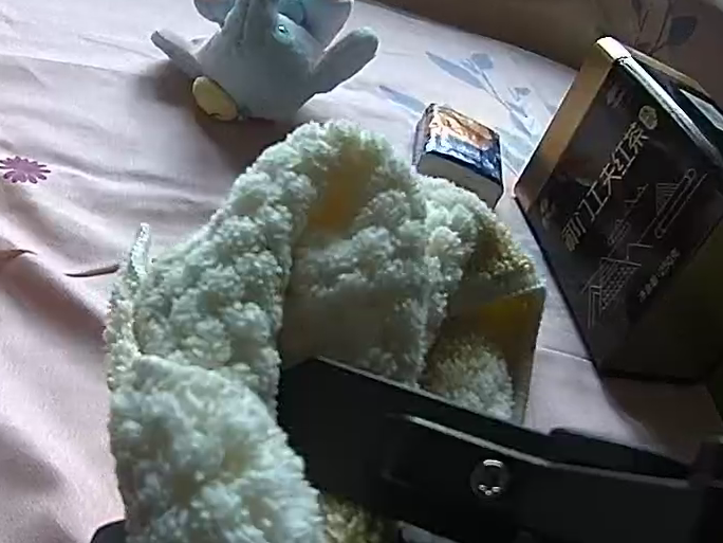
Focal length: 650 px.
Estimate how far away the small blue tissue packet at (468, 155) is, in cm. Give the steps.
True span ≈ 5.6 cm
Edges: (416, 130), (503, 173)
Apparent span = √((503 − 416)² + (173 − 130)²) = 97 px
Distance = focal length × true span ÷ apparent span = 650 × 5.6 ÷ 97 = 37.5 cm
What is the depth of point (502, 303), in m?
0.13
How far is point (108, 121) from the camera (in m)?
0.32
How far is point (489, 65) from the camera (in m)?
0.55
